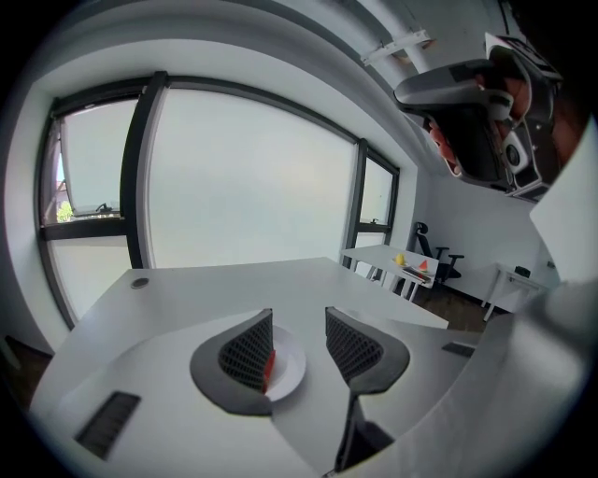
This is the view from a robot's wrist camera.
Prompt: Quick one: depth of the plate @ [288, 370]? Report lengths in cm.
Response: 17.7 centimeters

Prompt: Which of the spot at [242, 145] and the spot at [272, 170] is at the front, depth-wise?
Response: the spot at [242, 145]

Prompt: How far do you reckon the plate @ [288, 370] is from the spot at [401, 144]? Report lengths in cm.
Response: 180.7 centimeters

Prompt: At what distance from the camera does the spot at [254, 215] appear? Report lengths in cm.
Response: 89.6 centimeters

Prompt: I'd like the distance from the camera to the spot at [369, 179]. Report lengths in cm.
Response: 137.3 centimeters

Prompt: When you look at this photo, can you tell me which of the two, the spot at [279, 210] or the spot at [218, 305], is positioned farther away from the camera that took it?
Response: the spot at [279, 210]

